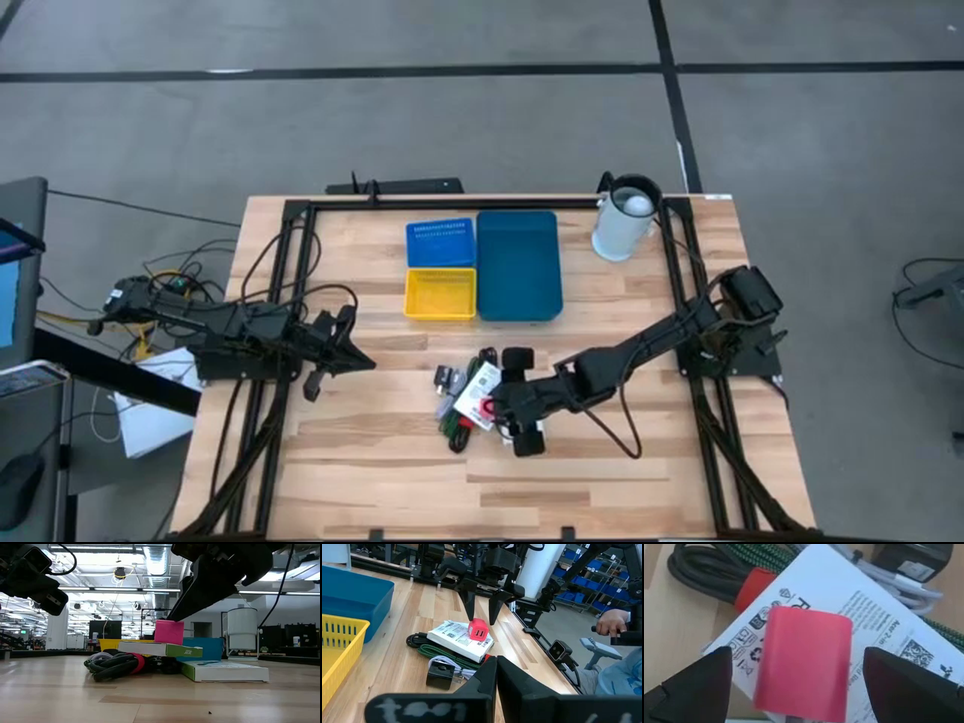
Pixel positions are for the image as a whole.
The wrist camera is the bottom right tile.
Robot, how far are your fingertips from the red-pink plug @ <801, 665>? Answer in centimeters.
0.3 cm.
